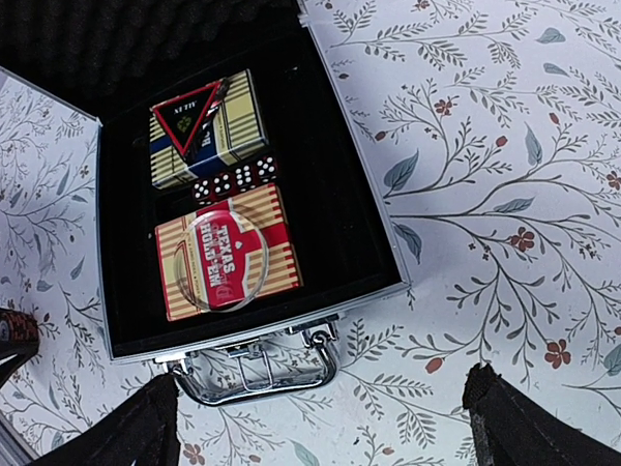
Input: To bring the yellow card pack @ x=208, y=129 and the gripper together by moving only the yellow card pack @ x=208, y=129, which way should it go in the camera view: right or left?
Output: right
Input: If the picture stays fixed, which way must the frame move to put the triangular token @ x=193, y=115 in the centre, left or right?
Output: left
Input: Suppose a robot must pull the triangular token @ x=193, y=115, not push it, so it lines up with the image centre. Which side of the triangular token @ x=193, y=115 should the gripper hold, left or right?
Output: right
